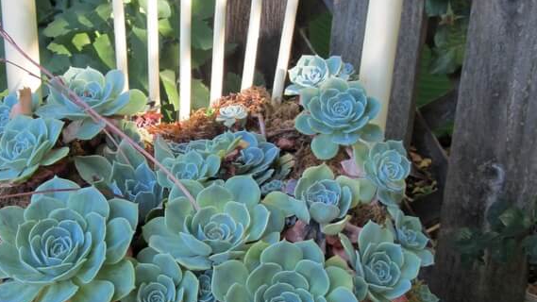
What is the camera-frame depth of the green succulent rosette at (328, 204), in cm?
93.8
